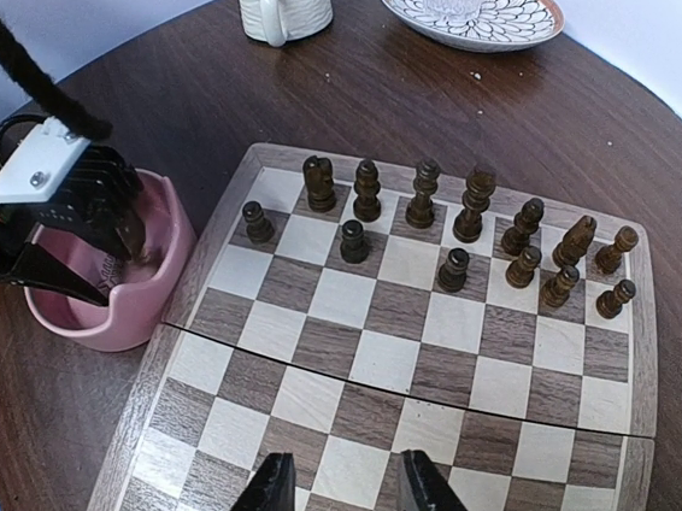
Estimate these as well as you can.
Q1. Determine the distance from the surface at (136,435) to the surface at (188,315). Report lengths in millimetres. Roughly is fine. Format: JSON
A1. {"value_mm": 75}

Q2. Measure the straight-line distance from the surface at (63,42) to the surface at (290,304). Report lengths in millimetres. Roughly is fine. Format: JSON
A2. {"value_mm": 501}

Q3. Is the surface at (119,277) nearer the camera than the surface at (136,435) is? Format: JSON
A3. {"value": false}

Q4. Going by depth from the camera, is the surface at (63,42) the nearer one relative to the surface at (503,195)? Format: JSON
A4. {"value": false}

